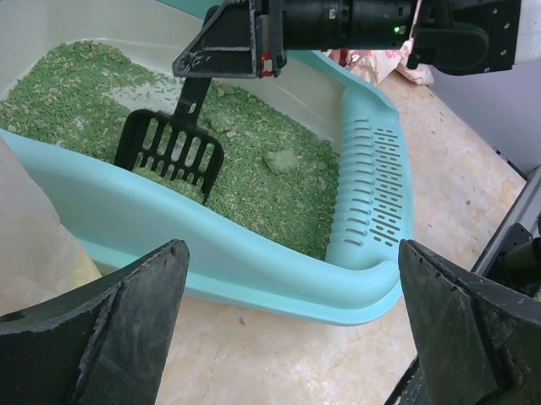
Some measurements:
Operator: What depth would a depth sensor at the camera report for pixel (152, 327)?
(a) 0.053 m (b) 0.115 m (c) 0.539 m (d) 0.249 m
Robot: (b) 0.115 m
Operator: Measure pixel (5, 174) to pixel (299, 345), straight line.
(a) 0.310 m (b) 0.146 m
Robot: (a) 0.310 m
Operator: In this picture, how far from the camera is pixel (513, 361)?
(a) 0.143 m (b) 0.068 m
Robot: (b) 0.068 m
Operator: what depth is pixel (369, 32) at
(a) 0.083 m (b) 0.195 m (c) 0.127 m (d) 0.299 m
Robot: (d) 0.299 m
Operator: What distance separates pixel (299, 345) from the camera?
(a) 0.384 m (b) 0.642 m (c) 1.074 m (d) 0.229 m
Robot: (a) 0.384 m
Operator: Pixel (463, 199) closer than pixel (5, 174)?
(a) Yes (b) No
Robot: (b) No
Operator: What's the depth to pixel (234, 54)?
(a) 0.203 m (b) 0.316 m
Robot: (b) 0.316 m
